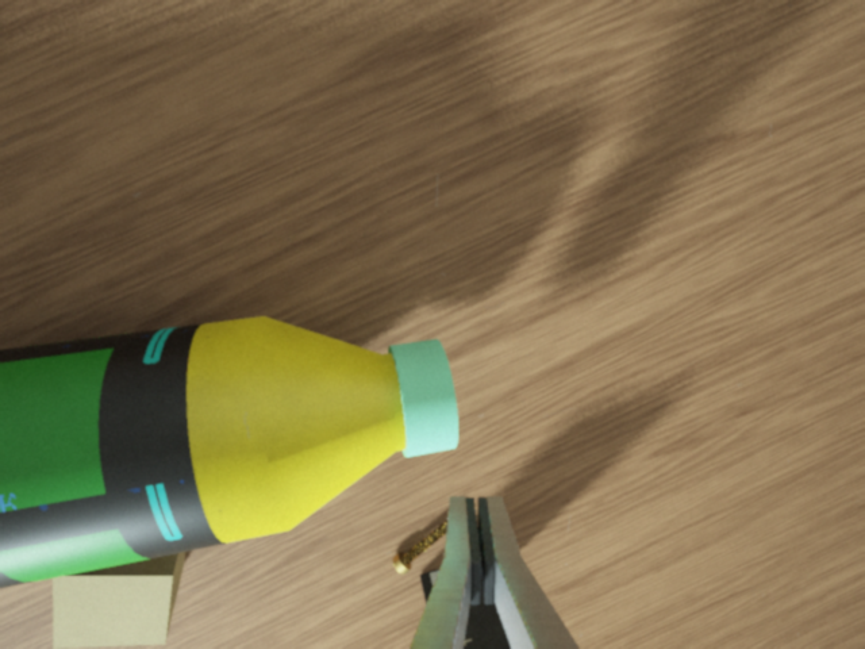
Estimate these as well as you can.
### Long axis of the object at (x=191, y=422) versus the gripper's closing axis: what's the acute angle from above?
1°

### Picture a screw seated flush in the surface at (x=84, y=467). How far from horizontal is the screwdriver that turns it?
59°

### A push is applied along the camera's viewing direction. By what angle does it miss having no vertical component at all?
61°

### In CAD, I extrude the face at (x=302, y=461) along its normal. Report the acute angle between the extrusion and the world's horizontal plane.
62°

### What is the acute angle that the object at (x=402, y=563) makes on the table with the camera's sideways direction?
41°

